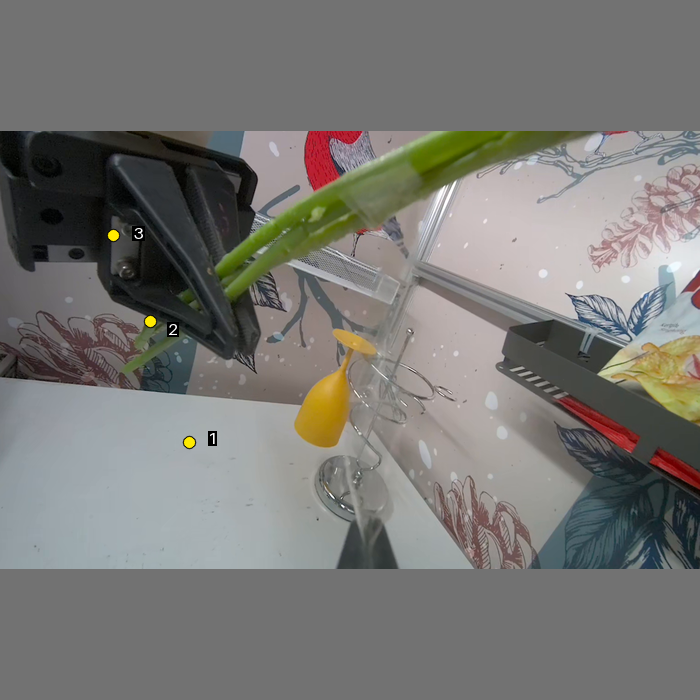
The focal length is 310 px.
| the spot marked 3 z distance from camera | 14.2 centimetres. |
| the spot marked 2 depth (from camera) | 18.8 centimetres. |
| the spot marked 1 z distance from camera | 55.1 centimetres. |
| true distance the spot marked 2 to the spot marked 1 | 43.0 centimetres. |
